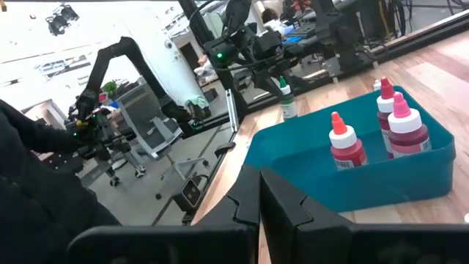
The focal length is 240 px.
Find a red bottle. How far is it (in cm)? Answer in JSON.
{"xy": [347, 149], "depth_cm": 26.5}
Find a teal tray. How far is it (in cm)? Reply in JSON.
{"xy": [290, 146], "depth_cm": 46.4}
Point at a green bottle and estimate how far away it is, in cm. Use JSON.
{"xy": [287, 100], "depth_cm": 55.8}
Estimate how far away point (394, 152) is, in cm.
26.1
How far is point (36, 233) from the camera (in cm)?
56.3
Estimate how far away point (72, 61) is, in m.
4.193
